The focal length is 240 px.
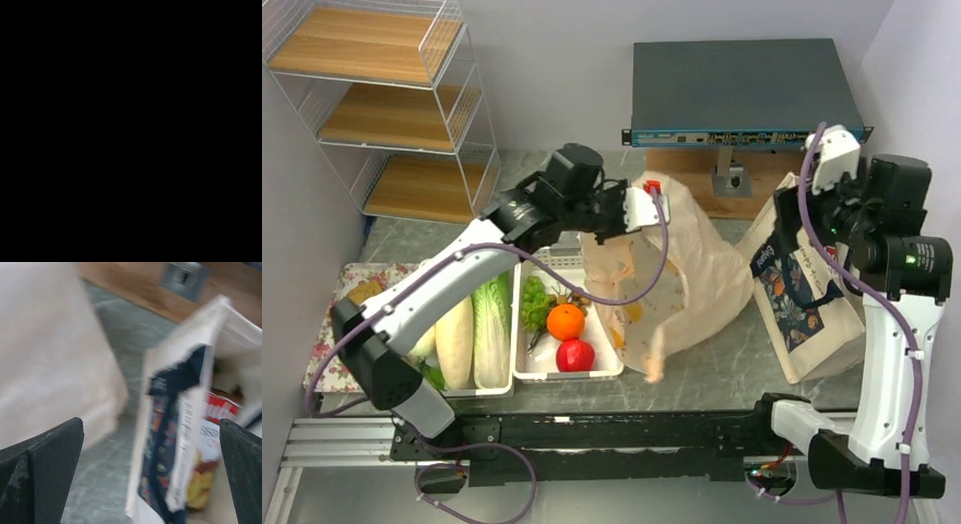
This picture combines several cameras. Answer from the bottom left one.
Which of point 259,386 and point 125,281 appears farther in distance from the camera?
point 125,281

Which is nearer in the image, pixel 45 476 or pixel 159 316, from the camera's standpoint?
pixel 45 476

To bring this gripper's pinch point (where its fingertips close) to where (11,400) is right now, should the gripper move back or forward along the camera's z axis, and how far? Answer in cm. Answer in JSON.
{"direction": "forward", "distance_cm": 11.4}

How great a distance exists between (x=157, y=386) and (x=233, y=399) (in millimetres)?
144

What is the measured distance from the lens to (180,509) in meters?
0.263

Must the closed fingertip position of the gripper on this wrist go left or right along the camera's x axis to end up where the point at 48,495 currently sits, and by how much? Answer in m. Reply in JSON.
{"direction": "left", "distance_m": 0.048}

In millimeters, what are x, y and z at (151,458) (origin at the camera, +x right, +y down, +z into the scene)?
(32, 100, 359)

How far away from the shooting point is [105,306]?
1.697 ft

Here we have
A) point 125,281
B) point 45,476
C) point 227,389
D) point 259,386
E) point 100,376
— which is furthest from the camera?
point 125,281

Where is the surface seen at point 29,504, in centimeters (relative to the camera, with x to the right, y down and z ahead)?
(-3.7, 4.1, 9.3)

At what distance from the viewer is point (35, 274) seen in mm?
277

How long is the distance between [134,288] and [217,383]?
275mm

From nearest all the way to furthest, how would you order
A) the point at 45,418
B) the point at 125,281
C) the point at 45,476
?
the point at 45,476 < the point at 45,418 < the point at 125,281

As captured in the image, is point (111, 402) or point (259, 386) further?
point (259, 386)

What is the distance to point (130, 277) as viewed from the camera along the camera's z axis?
1.701 feet

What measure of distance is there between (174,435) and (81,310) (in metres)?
0.218

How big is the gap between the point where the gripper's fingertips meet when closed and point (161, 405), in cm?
26.8

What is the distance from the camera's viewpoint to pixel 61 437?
12.0 centimetres

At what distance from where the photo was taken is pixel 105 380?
0.341 meters

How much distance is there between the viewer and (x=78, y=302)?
317mm

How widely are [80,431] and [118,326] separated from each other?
1.323 ft

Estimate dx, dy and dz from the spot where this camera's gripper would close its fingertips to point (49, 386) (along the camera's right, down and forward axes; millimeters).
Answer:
(-108, -25, 144)

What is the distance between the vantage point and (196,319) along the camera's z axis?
1.029ft

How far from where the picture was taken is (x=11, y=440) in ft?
0.876

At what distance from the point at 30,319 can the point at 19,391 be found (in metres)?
0.080

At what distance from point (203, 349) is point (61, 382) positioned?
175 mm

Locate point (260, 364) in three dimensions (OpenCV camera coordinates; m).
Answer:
(0.218, -0.048, 0.376)
